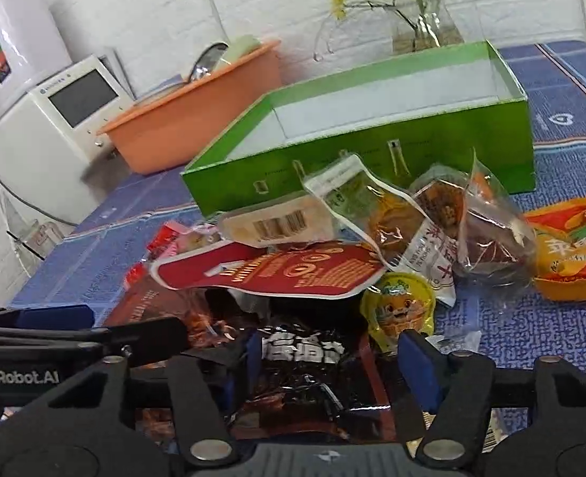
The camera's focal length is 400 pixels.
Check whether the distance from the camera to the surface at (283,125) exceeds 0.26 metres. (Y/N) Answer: Y
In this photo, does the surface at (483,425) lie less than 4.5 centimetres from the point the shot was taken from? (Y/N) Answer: N
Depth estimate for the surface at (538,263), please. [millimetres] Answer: 166
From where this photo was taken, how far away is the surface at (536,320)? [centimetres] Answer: 16.8
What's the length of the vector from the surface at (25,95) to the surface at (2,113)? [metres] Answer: 0.170
